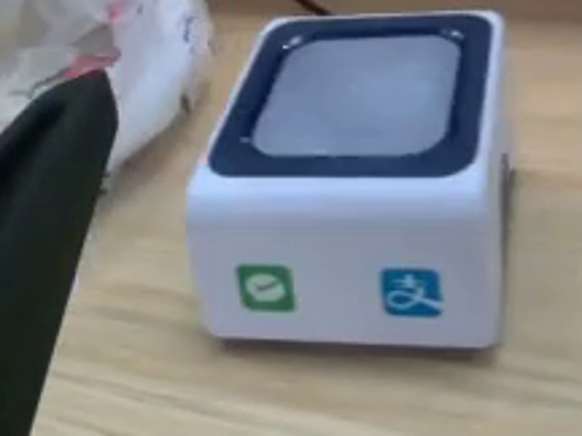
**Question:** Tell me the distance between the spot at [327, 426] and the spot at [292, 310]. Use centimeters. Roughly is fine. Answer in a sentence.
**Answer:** As the crow flies, the spot at [327, 426] to the spot at [292, 310] is 4 centimeters.

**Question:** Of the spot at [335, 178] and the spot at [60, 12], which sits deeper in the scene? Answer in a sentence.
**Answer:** Comparing the spot at [60, 12] and the spot at [335, 178], the more distant object is the spot at [60, 12].

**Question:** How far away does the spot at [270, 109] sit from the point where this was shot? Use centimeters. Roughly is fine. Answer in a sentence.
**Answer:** In this image, the depth of the spot at [270, 109] is roughly 31 centimeters.

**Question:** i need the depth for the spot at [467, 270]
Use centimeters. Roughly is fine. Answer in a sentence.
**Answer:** The camera is separated from the spot at [467, 270] by 27 centimeters.

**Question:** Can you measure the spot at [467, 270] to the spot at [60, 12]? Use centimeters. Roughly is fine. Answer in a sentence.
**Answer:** The real-world distance between the spot at [467, 270] and the spot at [60, 12] is approximately 34 centimeters.

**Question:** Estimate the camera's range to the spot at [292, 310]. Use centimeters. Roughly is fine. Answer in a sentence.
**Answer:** The camera is separated from the spot at [292, 310] by 29 centimeters.

